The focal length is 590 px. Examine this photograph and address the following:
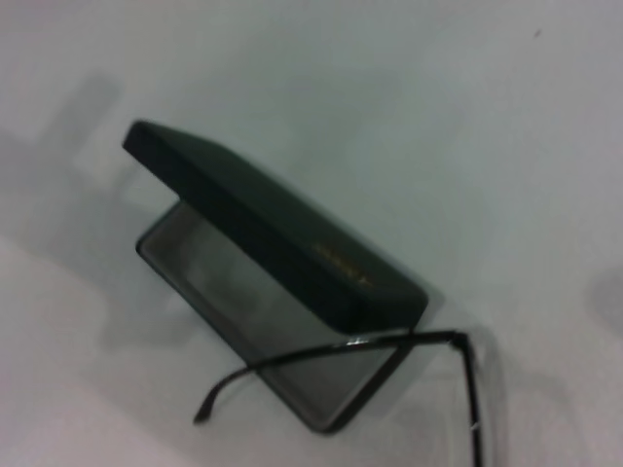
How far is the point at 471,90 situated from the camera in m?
0.34

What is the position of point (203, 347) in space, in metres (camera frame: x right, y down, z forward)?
(-0.062, 0.062, 0.322)

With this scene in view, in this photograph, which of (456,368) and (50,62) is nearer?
(456,368)

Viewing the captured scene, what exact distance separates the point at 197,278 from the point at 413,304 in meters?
0.14

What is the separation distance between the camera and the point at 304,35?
0.41 meters

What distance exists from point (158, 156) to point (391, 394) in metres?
0.16

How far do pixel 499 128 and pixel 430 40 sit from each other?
8.3 cm

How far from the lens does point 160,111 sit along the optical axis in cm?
41.4

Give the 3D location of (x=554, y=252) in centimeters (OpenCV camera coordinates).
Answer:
(11.5, 0.8, 29.0)

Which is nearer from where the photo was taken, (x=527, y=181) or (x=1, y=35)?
(x=527, y=181)

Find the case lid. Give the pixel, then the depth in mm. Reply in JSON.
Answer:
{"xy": [283, 244], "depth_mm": 246}

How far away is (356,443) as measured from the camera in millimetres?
280

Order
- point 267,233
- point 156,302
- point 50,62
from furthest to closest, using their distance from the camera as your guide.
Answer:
1. point 50,62
2. point 156,302
3. point 267,233

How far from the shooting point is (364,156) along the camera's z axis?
346 millimetres

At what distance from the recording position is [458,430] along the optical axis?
0.27 meters

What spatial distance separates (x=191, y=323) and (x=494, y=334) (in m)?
0.16

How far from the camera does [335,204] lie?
0.34 metres

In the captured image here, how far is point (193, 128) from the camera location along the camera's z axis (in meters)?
0.40
